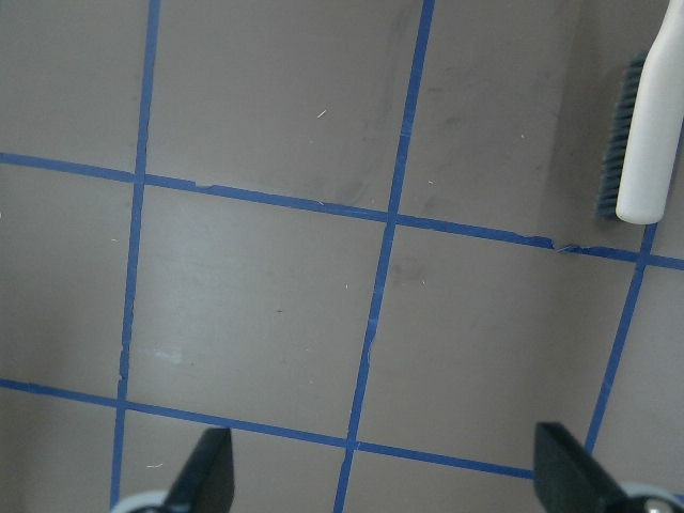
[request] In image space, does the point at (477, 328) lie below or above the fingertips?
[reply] above
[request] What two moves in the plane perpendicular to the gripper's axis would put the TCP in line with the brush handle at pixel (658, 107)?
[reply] right: 227 mm / up: 150 mm
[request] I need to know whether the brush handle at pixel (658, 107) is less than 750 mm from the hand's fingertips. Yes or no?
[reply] yes
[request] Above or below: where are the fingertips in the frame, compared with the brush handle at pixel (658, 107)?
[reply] below
